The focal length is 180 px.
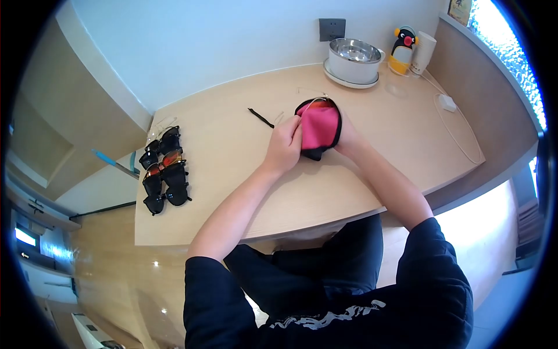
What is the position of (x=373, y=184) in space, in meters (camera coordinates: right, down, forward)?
(0.189, 0.023, 0.316)

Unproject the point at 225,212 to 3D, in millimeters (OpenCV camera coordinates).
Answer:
(-92, 69, 300)

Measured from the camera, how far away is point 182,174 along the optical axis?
0.383 metres

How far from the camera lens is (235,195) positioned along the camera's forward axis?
316 mm

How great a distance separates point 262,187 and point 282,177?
0.056m

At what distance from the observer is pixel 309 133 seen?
0.988ft

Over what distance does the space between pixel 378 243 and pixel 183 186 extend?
2.084 feet

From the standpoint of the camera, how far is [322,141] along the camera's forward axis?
0.306 meters

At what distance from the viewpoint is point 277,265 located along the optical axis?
610 mm

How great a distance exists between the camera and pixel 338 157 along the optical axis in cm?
36.6

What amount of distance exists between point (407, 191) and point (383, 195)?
0.050 meters

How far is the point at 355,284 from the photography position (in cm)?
44.4

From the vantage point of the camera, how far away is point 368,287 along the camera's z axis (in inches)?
16.99

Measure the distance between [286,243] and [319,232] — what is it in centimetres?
20.3

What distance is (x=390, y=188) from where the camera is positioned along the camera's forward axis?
0.290m

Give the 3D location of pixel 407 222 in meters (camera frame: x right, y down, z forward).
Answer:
(0.255, 0.097, 0.274)
